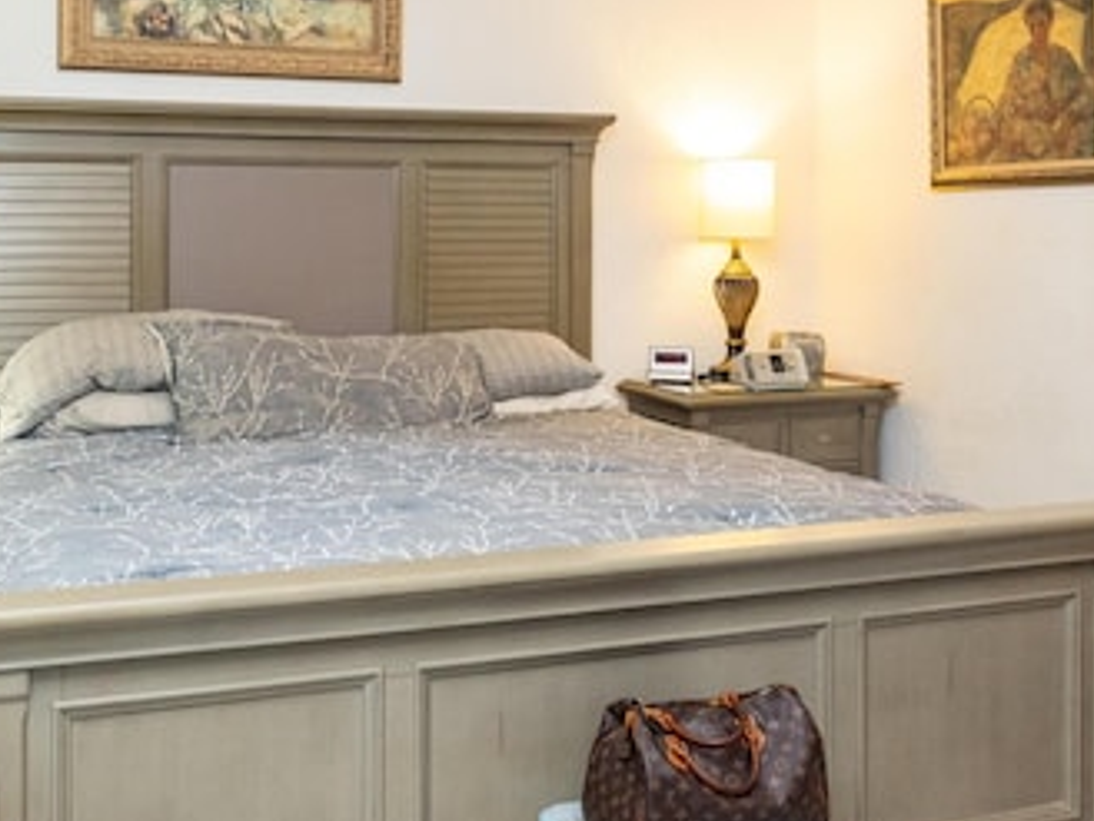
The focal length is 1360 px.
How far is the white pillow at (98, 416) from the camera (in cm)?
333.0
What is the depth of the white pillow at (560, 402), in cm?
380.9
